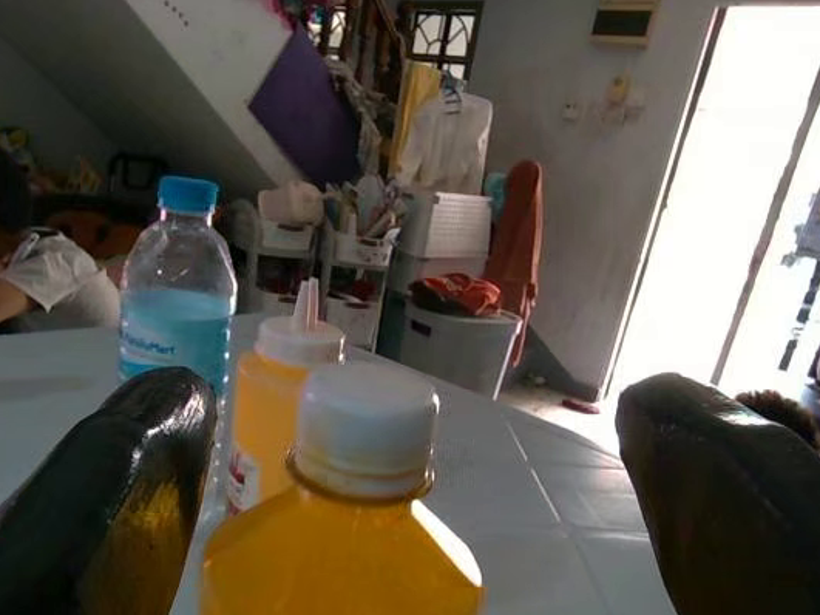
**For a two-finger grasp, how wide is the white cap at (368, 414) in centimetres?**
2.7 cm

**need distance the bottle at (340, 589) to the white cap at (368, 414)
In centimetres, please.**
3.4 cm

